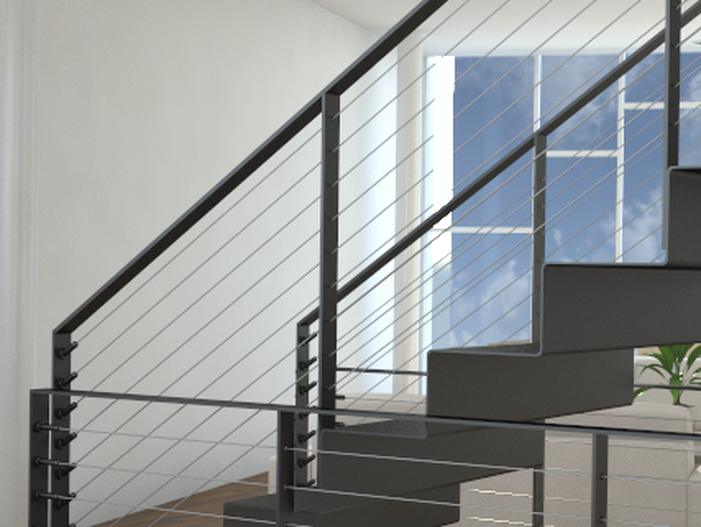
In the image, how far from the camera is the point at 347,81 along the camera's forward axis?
9.50 feet

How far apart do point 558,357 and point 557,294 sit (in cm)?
55

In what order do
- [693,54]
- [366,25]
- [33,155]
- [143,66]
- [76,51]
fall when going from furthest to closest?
[693,54] > [366,25] > [143,66] > [76,51] > [33,155]

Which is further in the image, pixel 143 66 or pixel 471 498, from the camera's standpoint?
pixel 143 66

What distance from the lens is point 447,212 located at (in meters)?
3.79

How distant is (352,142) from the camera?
834cm

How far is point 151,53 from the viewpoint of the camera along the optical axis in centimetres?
611

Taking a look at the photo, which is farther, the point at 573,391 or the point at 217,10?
the point at 217,10

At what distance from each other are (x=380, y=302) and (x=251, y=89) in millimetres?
2178

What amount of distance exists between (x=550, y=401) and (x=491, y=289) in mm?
6262

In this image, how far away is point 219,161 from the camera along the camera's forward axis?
6713mm

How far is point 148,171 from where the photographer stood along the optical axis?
6.09 m

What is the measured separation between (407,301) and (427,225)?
468cm

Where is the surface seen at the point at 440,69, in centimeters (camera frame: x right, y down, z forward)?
(59, -126, 952)

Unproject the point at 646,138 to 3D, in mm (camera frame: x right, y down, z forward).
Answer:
(1861, -790, 9058)

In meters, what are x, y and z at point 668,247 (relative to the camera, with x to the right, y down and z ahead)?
(0.55, -0.03, 2.46)

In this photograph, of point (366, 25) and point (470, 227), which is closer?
point (366, 25)

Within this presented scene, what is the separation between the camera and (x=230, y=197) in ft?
22.4

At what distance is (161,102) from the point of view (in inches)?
244

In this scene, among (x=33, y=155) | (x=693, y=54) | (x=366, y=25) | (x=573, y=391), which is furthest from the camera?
(x=693, y=54)

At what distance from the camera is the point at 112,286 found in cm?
324

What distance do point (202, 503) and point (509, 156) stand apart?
307cm

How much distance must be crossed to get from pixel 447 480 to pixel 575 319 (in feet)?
2.31
